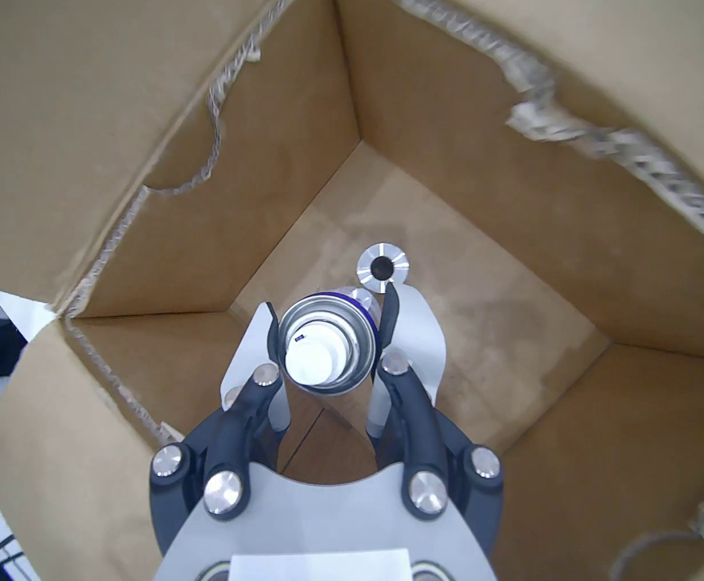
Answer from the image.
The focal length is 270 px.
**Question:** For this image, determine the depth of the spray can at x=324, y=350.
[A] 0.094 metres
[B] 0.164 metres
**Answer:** A

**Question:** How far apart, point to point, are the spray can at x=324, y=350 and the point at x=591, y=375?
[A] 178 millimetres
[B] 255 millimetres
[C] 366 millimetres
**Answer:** B

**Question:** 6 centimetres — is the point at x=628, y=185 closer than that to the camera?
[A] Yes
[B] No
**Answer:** B

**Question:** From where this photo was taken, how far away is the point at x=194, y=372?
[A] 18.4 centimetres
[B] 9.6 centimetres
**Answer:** A

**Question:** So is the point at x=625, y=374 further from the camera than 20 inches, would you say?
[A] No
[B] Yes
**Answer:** A

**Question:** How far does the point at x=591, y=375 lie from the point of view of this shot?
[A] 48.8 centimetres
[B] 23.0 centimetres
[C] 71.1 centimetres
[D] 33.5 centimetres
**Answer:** B

